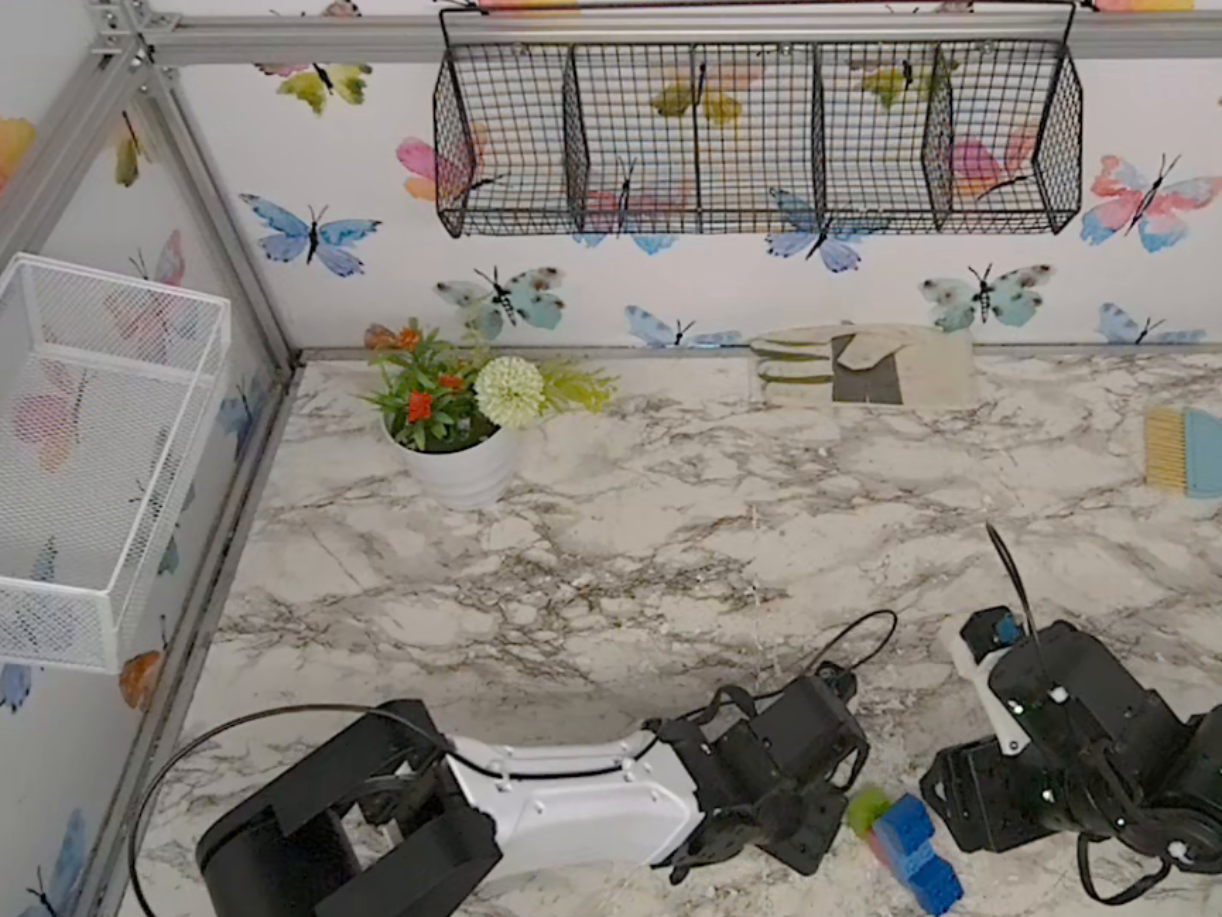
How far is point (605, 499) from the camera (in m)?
1.109
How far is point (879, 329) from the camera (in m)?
1.242
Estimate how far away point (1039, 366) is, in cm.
123.4
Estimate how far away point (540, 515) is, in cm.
109.1
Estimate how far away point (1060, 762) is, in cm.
60.1
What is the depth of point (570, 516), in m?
1.093
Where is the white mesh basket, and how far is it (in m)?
(55, 444), 0.894 m
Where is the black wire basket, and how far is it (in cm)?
(622, 115), 99.2 cm
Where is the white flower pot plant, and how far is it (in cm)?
(451, 411), 98.7 cm
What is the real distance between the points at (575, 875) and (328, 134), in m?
0.729
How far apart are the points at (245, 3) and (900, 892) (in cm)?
94.4
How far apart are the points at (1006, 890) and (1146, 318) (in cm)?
69.2
